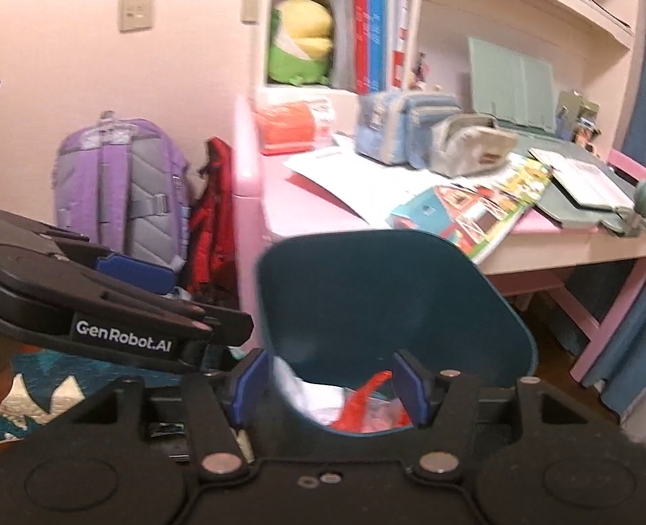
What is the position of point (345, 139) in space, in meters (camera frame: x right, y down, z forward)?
(0.035, -0.200, 0.577)

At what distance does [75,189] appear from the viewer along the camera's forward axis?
0.66 meters

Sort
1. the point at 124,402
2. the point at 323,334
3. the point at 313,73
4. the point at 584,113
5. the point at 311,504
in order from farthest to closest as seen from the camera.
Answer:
the point at 584,113 > the point at 313,73 > the point at 323,334 > the point at 124,402 > the point at 311,504

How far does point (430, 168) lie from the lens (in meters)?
0.49

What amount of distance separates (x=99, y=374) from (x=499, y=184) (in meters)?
0.77

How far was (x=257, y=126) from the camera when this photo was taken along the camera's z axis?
548mm

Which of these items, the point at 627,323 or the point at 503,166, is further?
the point at 627,323

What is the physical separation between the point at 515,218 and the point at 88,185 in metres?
0.79

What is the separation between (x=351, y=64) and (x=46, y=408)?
88.3 cm

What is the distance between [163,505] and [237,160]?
41.3cm

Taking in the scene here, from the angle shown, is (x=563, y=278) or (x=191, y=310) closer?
(x=191, y=310)

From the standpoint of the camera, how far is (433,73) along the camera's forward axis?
0.81 metres

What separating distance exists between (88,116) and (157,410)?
907mm

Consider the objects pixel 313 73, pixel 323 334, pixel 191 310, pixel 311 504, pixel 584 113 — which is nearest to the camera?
pixel 311 504

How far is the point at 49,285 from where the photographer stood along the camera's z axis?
0.08 meters

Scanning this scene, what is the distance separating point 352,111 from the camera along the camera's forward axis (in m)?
0.66

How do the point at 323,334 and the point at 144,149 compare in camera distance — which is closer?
the point at 323,334

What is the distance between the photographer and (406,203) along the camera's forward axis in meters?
0.42

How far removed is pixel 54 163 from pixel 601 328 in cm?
171.8

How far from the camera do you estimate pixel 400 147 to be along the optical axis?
467 mm

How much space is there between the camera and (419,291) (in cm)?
41.5

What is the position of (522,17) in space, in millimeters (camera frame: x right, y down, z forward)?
(542, -683, 740)

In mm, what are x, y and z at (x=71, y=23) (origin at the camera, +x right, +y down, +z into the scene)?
(-588, -557, 568)
